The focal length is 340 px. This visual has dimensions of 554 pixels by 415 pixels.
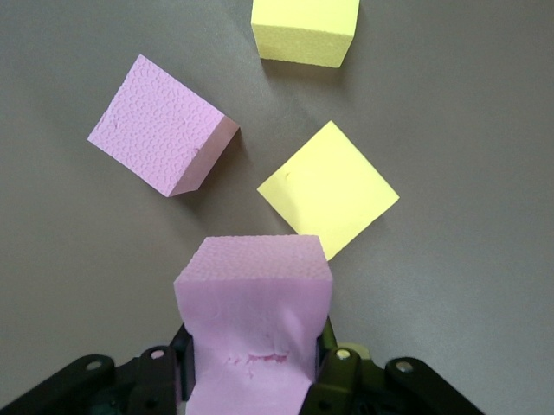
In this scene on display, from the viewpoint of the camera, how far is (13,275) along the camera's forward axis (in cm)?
27.4

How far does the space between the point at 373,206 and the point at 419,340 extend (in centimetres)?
14.3

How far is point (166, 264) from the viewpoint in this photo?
27.0 centimetres

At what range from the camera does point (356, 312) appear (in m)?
0.271

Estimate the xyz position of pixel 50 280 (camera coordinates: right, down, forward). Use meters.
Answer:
(-0.189, 0.057, 0.274)

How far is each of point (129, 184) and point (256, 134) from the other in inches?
4.24

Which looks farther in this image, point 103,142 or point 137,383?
point 103,142

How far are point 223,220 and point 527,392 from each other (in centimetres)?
28.8

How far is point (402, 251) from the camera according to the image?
0.866 ft

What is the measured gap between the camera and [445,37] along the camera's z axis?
24.4 centimetres

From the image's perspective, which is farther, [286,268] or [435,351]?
[435,351]

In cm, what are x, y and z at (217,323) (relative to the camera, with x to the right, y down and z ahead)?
(-2.3, 4.2, 12.4)

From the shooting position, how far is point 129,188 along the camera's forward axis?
0.864 ft

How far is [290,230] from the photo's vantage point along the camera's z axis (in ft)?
0.867

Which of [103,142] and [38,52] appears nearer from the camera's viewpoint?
[103,142]

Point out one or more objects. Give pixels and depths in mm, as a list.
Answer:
- pink cube [253,323]: 124 mm

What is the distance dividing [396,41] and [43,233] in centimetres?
31.2

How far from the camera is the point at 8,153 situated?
0.262m
